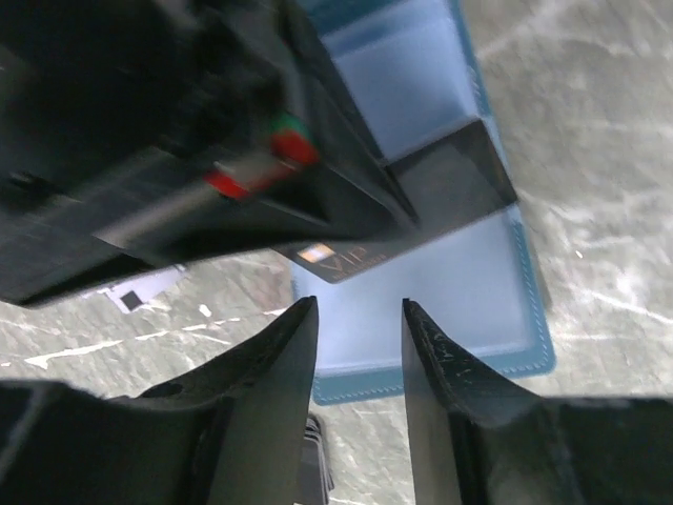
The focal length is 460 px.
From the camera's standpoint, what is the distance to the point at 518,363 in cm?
19.6

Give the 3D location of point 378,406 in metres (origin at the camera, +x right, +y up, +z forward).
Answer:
(0.022, -0.081, 0.237)

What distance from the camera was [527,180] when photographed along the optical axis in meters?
0.168

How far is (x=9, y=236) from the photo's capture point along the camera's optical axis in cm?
8.9

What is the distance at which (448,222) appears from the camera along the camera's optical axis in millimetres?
167

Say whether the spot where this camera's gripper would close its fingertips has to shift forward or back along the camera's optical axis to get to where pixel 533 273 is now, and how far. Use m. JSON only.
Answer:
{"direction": "forward", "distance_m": 0.030}

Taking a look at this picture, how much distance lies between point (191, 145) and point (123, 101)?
0.018 metres

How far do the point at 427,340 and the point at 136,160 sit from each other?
0.069m

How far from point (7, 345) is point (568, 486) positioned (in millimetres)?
403

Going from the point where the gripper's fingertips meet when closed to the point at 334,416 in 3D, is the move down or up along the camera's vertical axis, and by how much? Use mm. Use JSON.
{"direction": "down", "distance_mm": 72}

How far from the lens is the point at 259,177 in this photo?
0.087m

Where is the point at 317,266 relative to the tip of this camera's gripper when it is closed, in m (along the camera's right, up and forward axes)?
(-0.015, 0.013, 0.038)

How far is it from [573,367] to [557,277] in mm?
44

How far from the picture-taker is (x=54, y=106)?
0.081m

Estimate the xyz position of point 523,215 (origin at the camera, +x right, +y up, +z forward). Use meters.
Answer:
(0.074, 0.015, 0.174)

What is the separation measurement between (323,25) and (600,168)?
11.7cm

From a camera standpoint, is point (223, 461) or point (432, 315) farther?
point (432, 315)

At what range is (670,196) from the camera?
0.151 meters

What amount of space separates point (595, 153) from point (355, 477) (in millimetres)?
215

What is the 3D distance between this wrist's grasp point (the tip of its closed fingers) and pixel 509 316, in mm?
80

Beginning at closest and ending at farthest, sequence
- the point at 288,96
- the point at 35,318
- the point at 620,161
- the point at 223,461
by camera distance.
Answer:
the point at 223,461, the point at 288,96, the point at 620,161, the point at 35,318

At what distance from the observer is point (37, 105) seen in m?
0.080

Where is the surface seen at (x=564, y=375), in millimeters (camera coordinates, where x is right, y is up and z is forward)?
(101, -54, 191)

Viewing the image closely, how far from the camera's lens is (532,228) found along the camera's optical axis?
0.174m

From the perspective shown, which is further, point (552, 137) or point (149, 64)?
point (552, 137)

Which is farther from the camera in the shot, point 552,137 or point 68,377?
point 68,377

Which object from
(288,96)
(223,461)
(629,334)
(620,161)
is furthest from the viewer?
(629,334)
